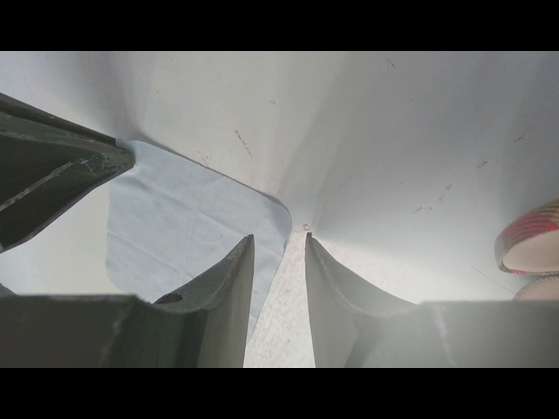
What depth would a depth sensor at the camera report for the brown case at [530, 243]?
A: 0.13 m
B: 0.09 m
B
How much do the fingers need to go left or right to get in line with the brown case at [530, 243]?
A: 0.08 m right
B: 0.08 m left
A
